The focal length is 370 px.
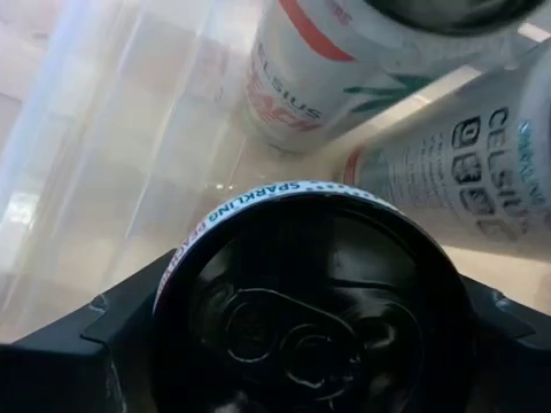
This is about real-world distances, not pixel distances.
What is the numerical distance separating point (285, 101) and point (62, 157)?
0.14 meters

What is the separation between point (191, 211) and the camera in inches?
8.47

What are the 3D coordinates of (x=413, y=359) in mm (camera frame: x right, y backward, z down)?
(27, -74, 30)

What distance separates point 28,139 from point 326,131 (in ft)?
0.55

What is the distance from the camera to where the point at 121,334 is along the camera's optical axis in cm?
6.1

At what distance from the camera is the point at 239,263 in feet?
0.24

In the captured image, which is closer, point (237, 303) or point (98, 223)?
point (237, 303)

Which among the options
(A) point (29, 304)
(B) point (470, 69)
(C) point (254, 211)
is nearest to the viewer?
(C) point (254, 211)

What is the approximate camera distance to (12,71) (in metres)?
0.20

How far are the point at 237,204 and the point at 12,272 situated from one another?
19.0 centimetres

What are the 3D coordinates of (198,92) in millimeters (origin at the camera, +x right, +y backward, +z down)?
(-46, -218, -67)

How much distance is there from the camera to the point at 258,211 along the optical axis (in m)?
0.07

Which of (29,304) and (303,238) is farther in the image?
(29,304)

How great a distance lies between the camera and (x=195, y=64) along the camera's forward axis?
0.22 m

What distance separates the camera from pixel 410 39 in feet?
0.24

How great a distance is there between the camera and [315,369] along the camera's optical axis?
0.07 meters
